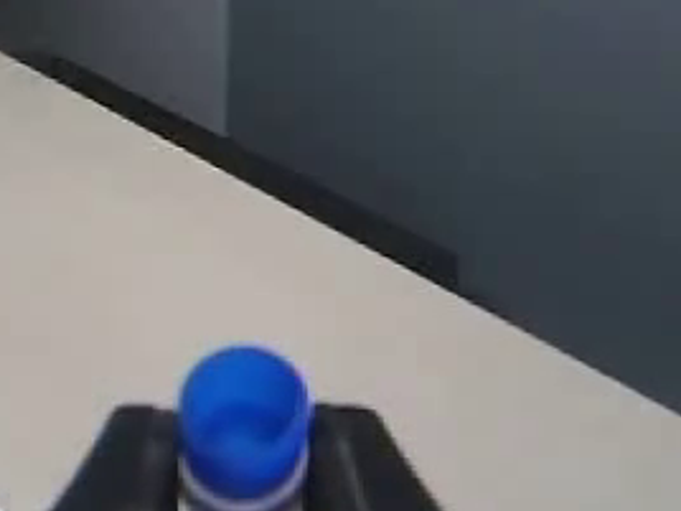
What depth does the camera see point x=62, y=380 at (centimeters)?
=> 56.2
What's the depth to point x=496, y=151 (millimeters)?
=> 983
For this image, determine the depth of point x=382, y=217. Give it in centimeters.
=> 110.9
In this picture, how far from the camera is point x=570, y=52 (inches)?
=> 35.4
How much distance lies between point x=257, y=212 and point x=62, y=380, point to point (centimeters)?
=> 18.2
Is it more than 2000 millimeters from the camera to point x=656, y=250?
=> no
